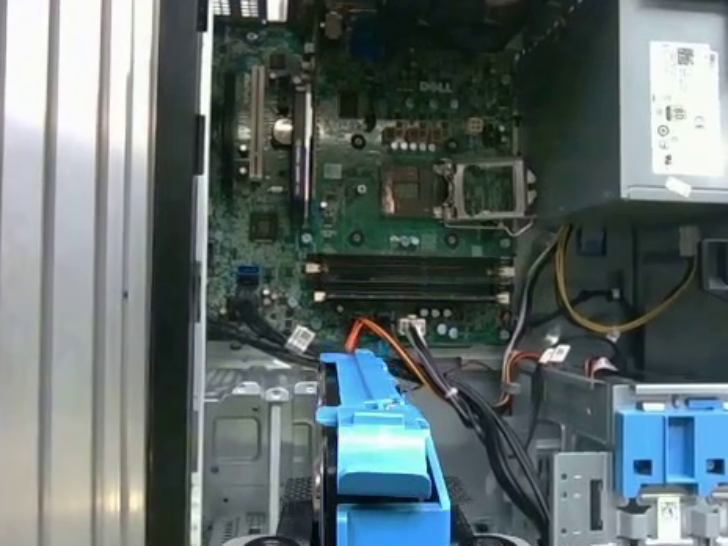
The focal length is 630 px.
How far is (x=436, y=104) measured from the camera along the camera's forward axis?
491mm

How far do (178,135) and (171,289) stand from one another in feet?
0.255

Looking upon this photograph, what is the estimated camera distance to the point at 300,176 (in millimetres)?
404

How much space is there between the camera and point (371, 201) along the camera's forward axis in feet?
1.583

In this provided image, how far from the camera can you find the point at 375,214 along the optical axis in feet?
1.583

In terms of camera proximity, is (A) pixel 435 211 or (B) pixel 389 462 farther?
(A) pixel 435 211

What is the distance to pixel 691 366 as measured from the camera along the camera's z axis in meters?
0.434

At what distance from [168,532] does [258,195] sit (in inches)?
9.87

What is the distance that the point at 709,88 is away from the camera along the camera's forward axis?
0.372 meters

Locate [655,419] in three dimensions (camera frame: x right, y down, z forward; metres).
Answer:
(0.158, 0.080, 0.346)

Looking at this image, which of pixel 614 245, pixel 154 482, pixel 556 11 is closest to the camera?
pixel 154 482

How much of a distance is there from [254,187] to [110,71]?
5.89 inches

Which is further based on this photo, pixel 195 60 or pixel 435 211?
pixel 435 211

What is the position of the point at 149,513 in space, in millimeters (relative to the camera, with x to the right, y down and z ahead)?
(-106, 119, 302)

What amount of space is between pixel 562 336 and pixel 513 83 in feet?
0.673

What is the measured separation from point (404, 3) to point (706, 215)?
23.4 cm

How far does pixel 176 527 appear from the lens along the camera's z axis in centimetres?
30.4

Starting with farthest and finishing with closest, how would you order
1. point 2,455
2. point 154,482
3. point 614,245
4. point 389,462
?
point 614,245 > point 2,455 > point 154,482 > point 389,462

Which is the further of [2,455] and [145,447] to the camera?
[2,455]

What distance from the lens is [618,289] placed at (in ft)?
1.704

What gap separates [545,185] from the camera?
463 mm

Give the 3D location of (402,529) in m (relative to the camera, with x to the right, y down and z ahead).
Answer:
(0.007, 0.047, 0.114)

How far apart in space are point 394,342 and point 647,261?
22.5 centimetres
